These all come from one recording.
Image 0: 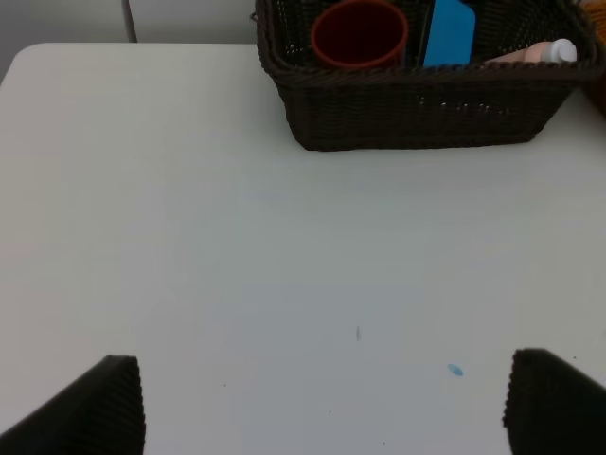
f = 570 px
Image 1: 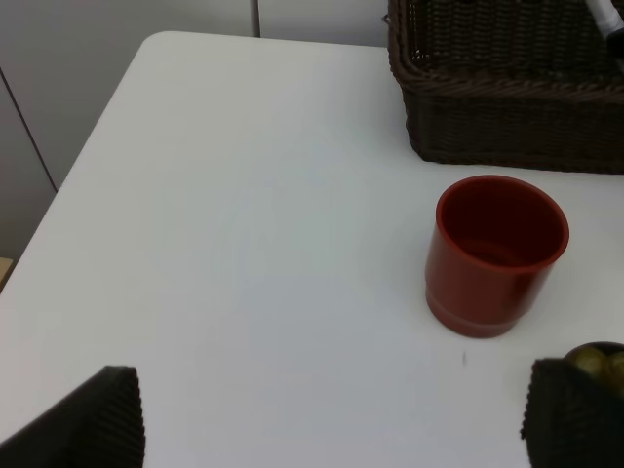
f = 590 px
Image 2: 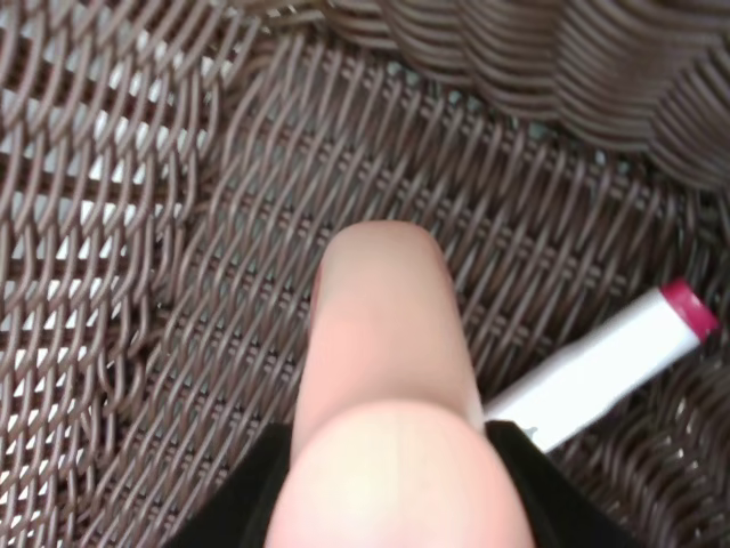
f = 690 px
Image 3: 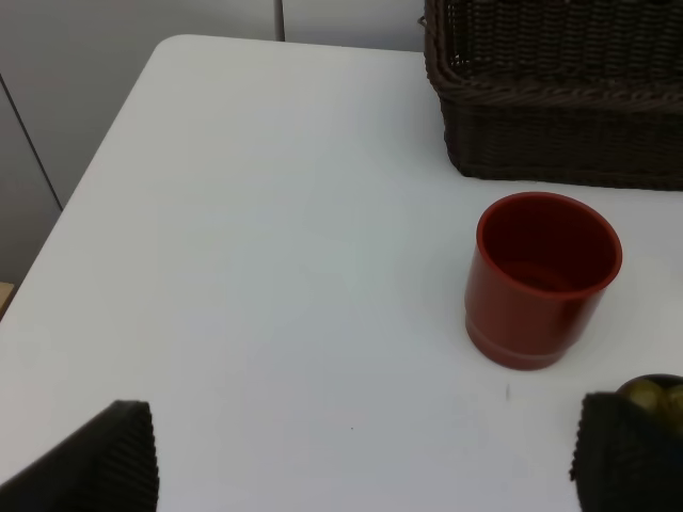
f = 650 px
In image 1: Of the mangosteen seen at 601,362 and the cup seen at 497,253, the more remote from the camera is the cup.
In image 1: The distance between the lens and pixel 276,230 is 46.6 cm.
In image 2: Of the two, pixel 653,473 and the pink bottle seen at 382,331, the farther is pixel 653,473.
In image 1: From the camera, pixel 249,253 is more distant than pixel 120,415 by 34.2 cm.
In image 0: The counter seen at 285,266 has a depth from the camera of 46.3 cm.
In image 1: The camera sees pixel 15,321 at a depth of 40.6 cm.
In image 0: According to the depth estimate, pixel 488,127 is 53.2 cm from the camera.
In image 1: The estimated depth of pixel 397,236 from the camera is 46.7 cm.
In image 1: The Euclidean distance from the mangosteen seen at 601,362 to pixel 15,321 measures 37.4 cm.
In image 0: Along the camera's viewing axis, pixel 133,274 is 45.1 cm out.
